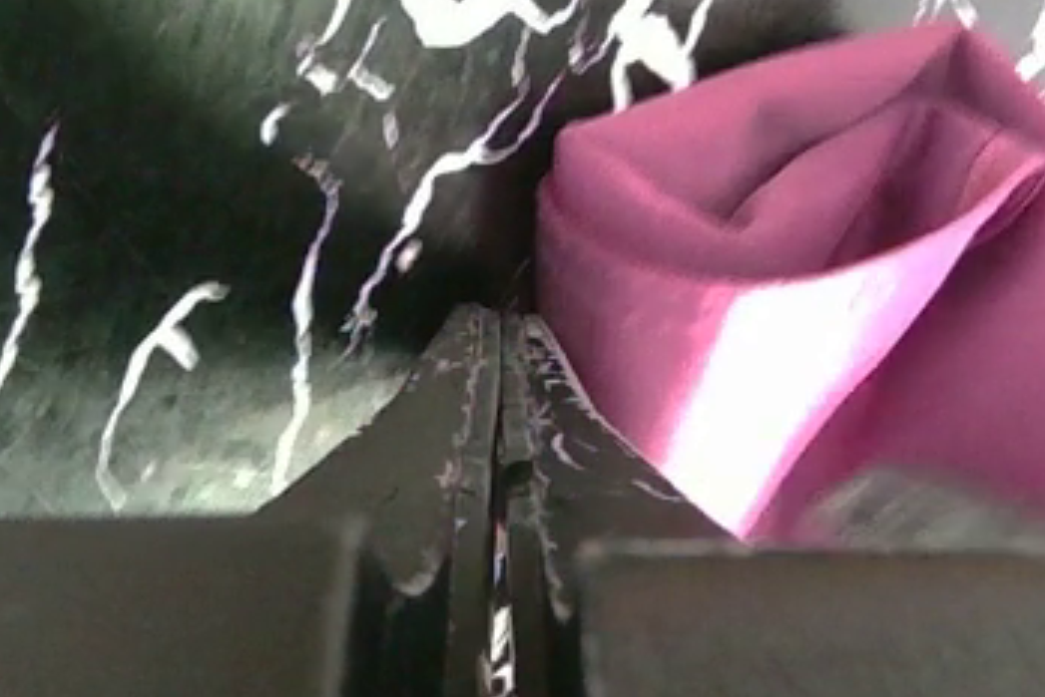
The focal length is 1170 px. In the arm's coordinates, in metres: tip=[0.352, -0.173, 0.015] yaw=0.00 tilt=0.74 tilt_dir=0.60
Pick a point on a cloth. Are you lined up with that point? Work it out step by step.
Cloth: at (848, 204)
Where the gripper would land, going straight down: (481, 318)
Error right in the picture ≈ 0.045 m
Error up in the picture ≈ 0.012 m
Picture right, in the arm's axes = (cos(yaw), sin(yaw)) = (cos(0.00), sin(0.00)) = (1.000, 0.000)
Picture up, in the arm's axes = (-sin(yaw), cos(yaw)) = (0.000, 1.000)
Move = error right · picture right + error up · picture up = 0.045 · (1.000, 0.000) + 0.012 · (0.000, 1.000) = (0.045, 0.012) m
New position = tip + move = (0.352, -0.173) + (0.045, 0.012) = (0.397, -0.161) m
Distance to move = √(0.045² + 0.012²) = 0.047 m
Lined up (within 0.02 m)? 0.047 ≥ 0.02, so no
